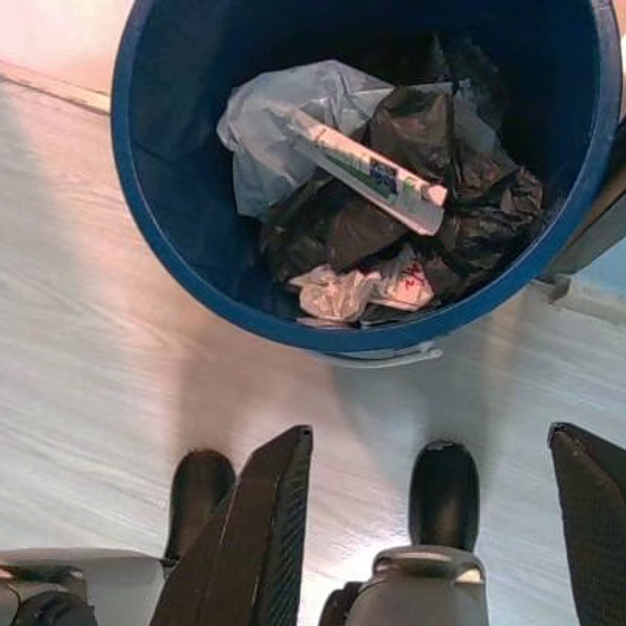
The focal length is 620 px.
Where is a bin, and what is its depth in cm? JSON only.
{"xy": [187, 50], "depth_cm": 40.9}
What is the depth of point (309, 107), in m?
0.466
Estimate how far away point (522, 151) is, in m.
0.493
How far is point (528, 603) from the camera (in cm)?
62.1
